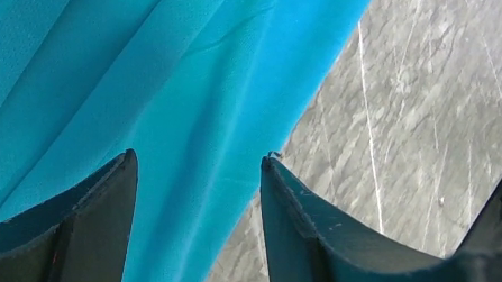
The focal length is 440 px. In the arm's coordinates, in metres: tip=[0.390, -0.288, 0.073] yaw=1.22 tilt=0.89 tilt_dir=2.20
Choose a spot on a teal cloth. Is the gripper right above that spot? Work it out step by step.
Teal cloth: at (73, 2)
Spot straight below the gripper: (134, 134)
Error right in the image ≈ -0.023 m
Error up in the image ≈ 0.055 m
Image right, in the arm's axes = (cos(yaw), sin(yaw)) = (cos(1.22), sin(1.22)) = (0.344, 0.939)
Image up, in the arm's axes = (-sin(yaw), cos(yaw)) = (-0.939, 0.344)
Move = error right × image right + error up × image up = -0.023 × (0.344, 0.939) + 0.055 × (-0.939, 0.344) = (-0.060, -0.003) m
New position = tip + move = (0.390, -0.288) + (-0.060, -0.003) = (0.330, -0.291) m
Distance to move = √((-0.060)² + (-0.003)²) = 0.060 m
Lined up (within 0.02 m)? 0.060 ≥ 0.02, so no
